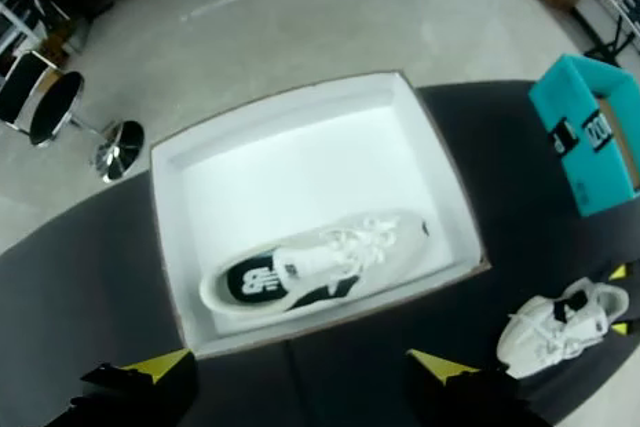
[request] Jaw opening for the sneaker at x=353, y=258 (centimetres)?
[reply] 8.7 cm, roughly.
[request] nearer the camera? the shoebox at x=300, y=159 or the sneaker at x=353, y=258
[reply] the sneaker
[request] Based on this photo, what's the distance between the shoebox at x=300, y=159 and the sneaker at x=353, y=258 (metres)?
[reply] ~0.191 m
